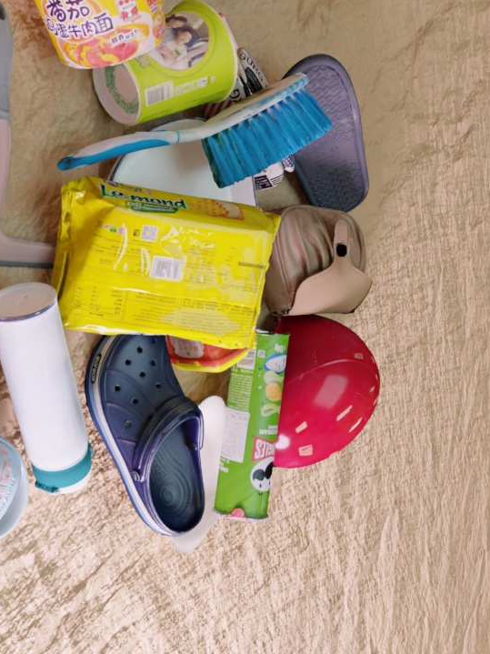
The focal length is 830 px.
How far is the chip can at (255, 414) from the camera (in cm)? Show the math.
Edge pixels: (261, 332), (239, 518)
Actual size across the view ≈ 23.4 cm
Size in pixels = √((261 - 239)² + (518 - 332)²) = 187 px
Distance from the camera = focal length × actual size / size in pixels = 830 × 23.4 / 187 = 103.9 cm
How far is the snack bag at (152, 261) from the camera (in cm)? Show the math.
Edge pixels: (55, 248), (264, 286)
Actual size across the view ≈ 22.0 cm
Size in pixels = √((264 - 55)² + (286 - 248)²) = 212 px
Distance from the camera = focal length × actual size / size in pixels = 830 × 22.0 / 212 = 86.1 cm
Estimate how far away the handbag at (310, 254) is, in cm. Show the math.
Edge pixels: (317, 207), (317, 314)
Actual size across the view ≈ 14.5 cm
Size in pixels = 314 - 207 = 107 px
Distance from the camera = focal length × actual size / size in pixels = 830 × 14.5 / 107 = 112.5 cm
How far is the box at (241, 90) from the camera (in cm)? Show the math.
Edge pixels: (239, 47), (264, 189)
Actual size across the view ≈ 17.0 cm
Size in pixels = √((264 - 239)² + (189 - 47)²) = 144 px
Distance from the camera = focal length × actual size / size in pixels = 830 × 17.0 / 144 = 98.0 cm
